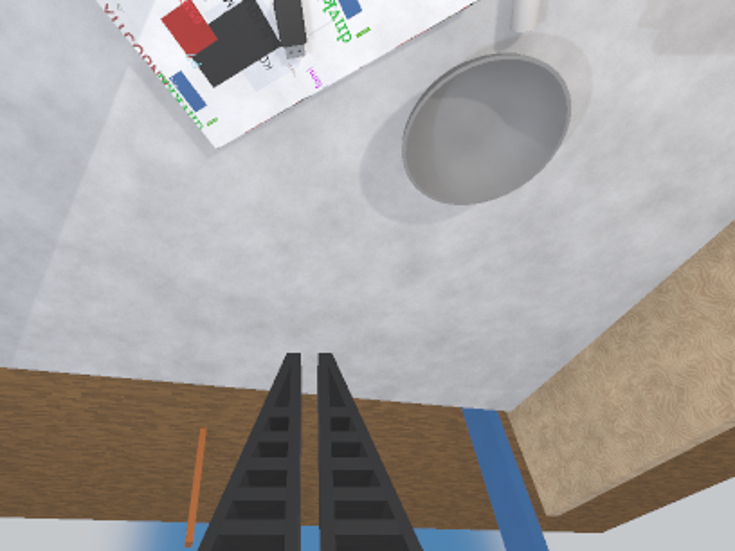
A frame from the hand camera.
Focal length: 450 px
The bowl @ column 485, row 128 lies at roughly 16.0 in from the camera.
The plug @ column 290, row 22 lies at roughly 11.6 in from the camera.
The book @ column 229, row 13 lies at roughly 11.5 in from the camera.
The spot at pixel column 172, row 420 lies at roughly 99.4 in from the camera.
The spot at pixel column 644, row 60 lies at roughly 15.3 in from the camera.
The spot at pixel column 226, row 202 lies at roughly 16.6 in from the camera.
The distance from the camera to the spot at pixel column 276, row 220 is 17.7 in.
